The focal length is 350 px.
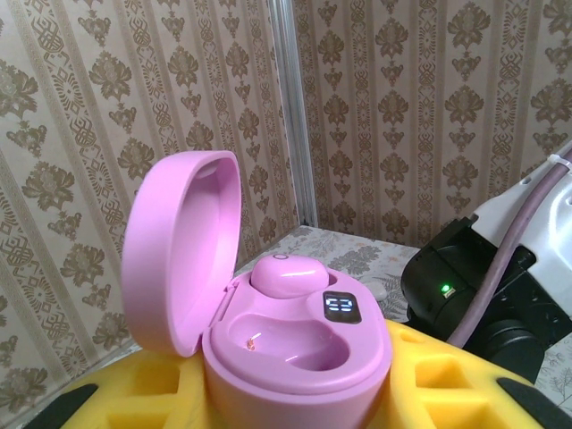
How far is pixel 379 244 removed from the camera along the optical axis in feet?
2.623

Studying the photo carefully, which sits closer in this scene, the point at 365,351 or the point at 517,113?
the point at 365,351

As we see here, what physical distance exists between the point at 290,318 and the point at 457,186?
73.6 cm

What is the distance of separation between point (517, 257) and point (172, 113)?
24.12 inches

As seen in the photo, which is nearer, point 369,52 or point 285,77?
point 369,52

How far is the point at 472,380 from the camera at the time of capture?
0.209 feet

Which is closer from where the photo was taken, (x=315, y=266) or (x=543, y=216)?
(x=315, y=266)

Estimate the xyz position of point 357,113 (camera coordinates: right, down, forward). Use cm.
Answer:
(15.6, -23.2, 79.8)

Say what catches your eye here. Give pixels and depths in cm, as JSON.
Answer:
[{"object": "lit display", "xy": [342, 307], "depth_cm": 8.2}, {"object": "pink charging case", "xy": [294, 343], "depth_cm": 7.5}]

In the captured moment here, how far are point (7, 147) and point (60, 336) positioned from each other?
11.66 inches

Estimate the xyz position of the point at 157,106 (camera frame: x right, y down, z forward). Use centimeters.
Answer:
(-23.5, -19.4, 62.1)

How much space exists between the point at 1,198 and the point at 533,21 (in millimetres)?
834

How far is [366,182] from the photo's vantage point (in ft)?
2.805

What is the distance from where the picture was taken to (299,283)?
0.090 m

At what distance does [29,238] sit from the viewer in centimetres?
49.8

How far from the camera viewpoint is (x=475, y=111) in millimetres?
648

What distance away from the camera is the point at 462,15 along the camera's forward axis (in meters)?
0.602

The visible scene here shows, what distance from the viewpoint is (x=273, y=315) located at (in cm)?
8.0
